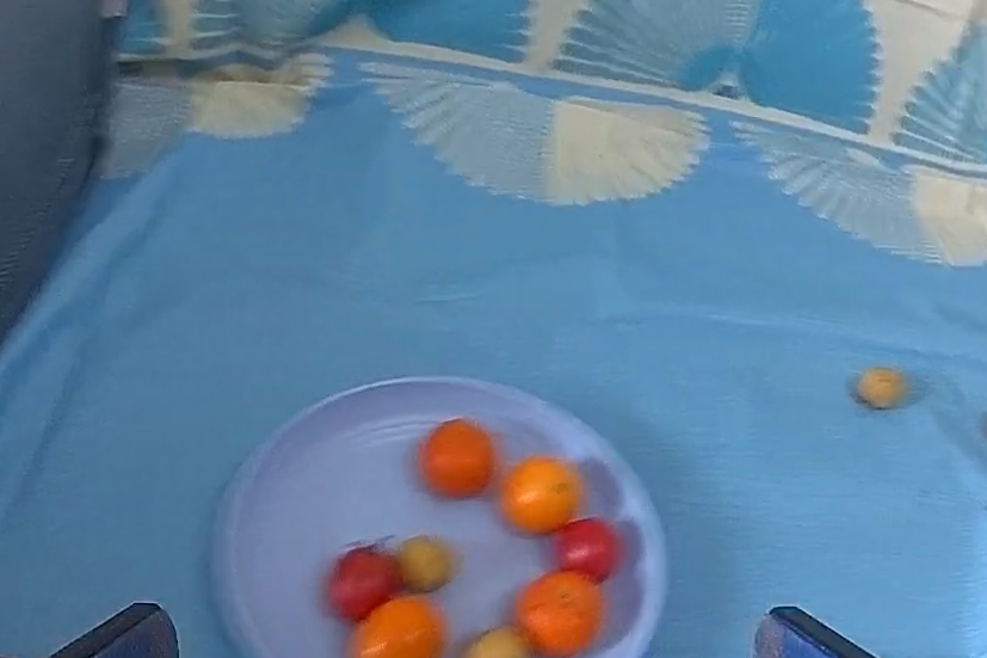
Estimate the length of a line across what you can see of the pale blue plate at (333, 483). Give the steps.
True size ≈ 20.0 cm
Opposite edges: (214, 567), (666, 567)
Size in pixels = 666 − 214 = 452 px
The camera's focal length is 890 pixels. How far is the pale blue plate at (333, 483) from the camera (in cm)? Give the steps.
Depth = focal length × true size / size in pixels = 890 × 20.0 / 452 = 39.4 cm
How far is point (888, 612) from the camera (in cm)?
40.7
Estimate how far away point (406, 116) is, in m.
0.612
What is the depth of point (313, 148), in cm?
59.2
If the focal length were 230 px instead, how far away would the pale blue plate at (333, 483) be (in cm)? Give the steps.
Depth = focal length × true size / size in pixels = 230 × 20.0 / 452 = 10.2 cm
